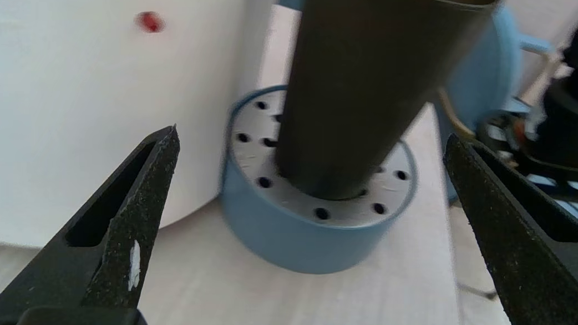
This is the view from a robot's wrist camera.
In this image, the depth of the cup located at <369, 76> is roughly one hundred thirty-eight millimetres.
In this image, the depth of the tray located at <302, 243> is roughly two hundred millimetres.
In this image, the depth of the spot at pixel <135, 30> is roughly one hundred fourteen millimetres.
In this image, the depth of the spot at pixel <414, 169> is roughly two hundred thirty-three millimetres.
In this image, the depth of the spot at pixel <176, 199> is roughly one hundred ninety-one millimetres.
In this image, the depth of the spot at pixel <175, 194> is roughly one hundred eighty-eight millimetres.
The camera is separated from the spot at pixel <118, 279> by eighty millimetres.
